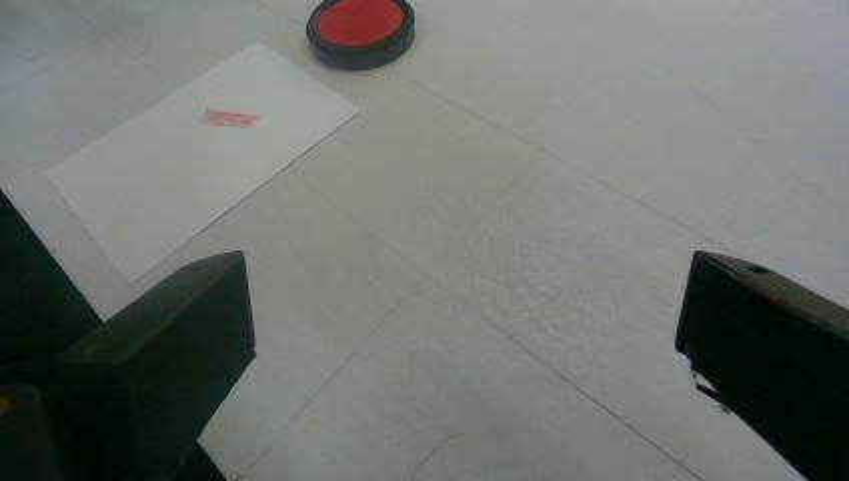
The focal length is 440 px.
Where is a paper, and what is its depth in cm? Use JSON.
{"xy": [155, 181], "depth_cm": 23.2}
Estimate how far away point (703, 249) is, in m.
0.19
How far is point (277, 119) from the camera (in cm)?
24.9
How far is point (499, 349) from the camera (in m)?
0.17
